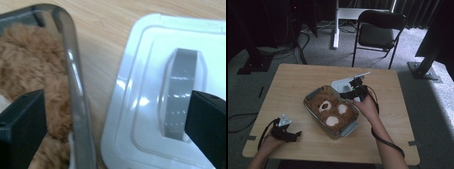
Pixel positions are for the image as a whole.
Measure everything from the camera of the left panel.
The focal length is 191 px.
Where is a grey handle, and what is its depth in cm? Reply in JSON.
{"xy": [180, 89], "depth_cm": 20.5}
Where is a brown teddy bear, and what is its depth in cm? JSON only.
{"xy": [12, 70], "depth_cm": 16.7}
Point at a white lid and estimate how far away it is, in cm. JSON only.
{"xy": [218, 44], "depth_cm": 26.4}
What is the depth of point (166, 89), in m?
0.237
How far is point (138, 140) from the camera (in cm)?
23.5
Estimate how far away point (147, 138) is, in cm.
23.4
